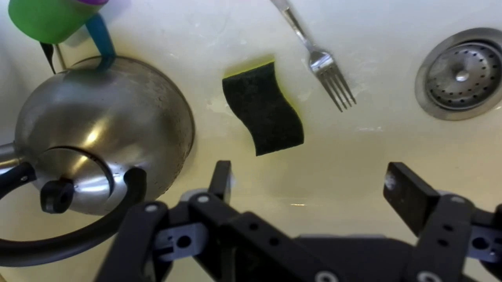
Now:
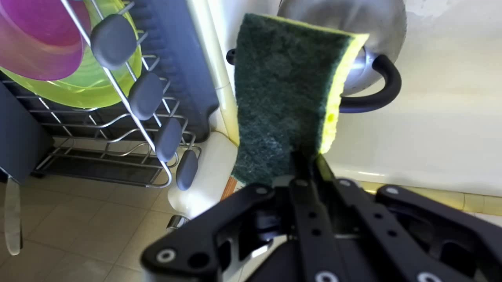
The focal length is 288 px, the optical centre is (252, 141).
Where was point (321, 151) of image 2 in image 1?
moved
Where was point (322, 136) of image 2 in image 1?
moved
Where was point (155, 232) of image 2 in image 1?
out of view
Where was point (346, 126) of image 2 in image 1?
hidden
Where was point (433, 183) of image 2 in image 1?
out of view
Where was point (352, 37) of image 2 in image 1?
moved
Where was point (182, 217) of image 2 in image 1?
out of view
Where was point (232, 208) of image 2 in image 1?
on the gripper
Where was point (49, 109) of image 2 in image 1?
out of view
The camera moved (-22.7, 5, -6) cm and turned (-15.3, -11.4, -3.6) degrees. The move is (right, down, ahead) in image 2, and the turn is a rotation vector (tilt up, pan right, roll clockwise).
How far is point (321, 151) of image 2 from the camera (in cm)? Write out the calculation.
Same point in image 1: it moved, so can't triangulate
Depth by eye ≈ 15.5 cm
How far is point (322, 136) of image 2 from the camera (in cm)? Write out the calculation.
Same point in image 1: it moved, so can't triangulate
Depth by eye ≈ 14.9 cm
